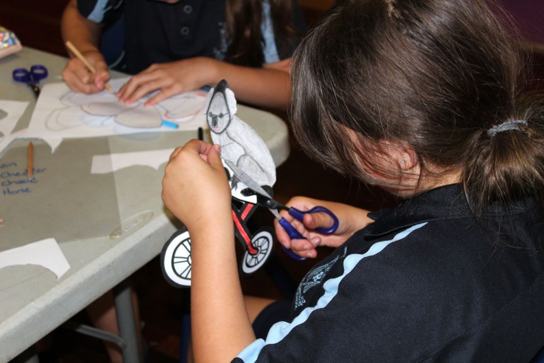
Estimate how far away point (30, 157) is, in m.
0.772
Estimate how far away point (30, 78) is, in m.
1.001
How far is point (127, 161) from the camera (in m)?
0.785
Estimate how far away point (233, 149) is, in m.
0.683
